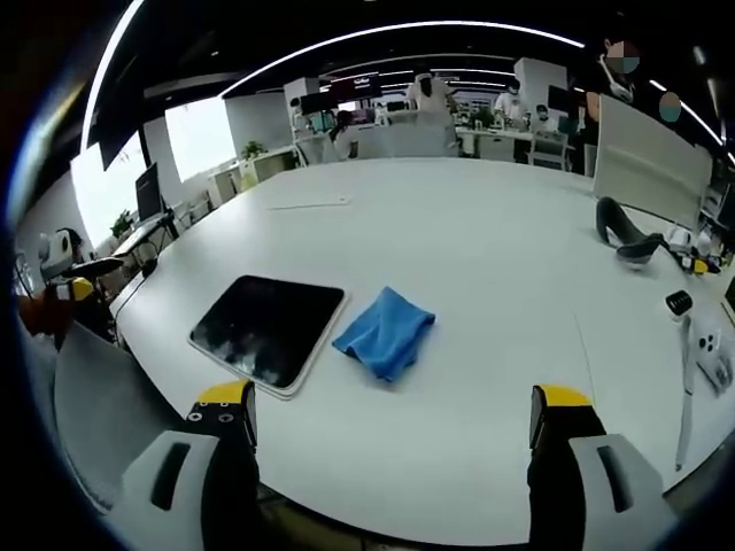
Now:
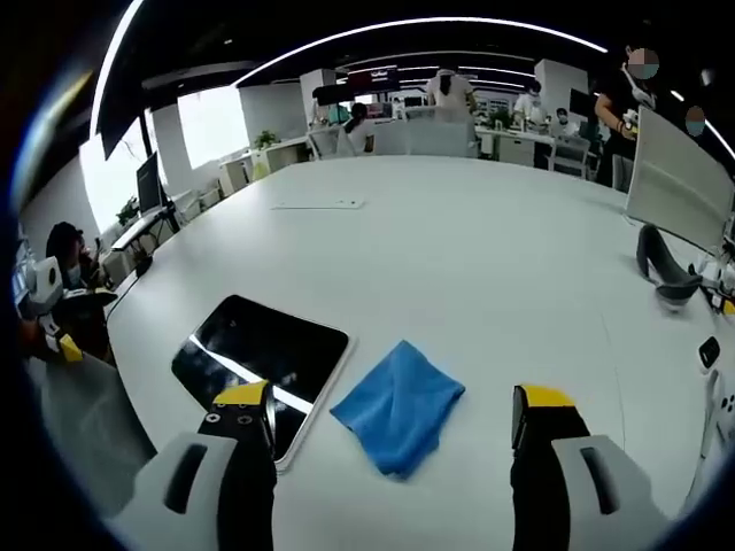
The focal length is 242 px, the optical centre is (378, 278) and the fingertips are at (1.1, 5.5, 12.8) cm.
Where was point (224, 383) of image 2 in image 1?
[239, 340]
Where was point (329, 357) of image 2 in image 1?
[327, 308]
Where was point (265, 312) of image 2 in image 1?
[272, 284]
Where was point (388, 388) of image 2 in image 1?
[376, 320]
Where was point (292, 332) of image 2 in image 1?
[295, 295]
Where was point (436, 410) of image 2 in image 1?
[412, 330]
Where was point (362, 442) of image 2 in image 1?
[357, 357]
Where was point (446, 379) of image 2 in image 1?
[419, 310]
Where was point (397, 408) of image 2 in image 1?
[383, 332]
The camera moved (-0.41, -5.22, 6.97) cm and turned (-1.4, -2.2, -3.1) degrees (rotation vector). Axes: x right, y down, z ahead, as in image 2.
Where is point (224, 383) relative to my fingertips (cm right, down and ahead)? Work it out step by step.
Match in image 1: (239, 340)
Lens distortion: too large to triangulate
Depth ≈ 20.6 cm
Right of the camera ≈ -16.9 cm
Down from the camera ≈ 11.5 cm
From the fingertips = (right, down, depth) − fingertips = (-16.9, 11.5, 20.6) − (1.1, 5.5, 12.8) = (-18.0, 6.0, 7.8) cm
Would the fingertips close on that exact spot? no
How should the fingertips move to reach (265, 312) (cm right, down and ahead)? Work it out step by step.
Match in image 1: (272, 284)
Lens distortion: too large to triangulate
Depth ≈ 28.9 cm
Right of the camera ≈ -14.8 cm
Down from the camera ≈ 4.4 cm
From the fingertips = (right, down, depth) − fingertips = (-14.8, 4.4, 28.9) − (1.1, 5.5, 12.8) = (-15.9, -1.1, 16.1) cm
Would the fingertips close on that exact spot? no
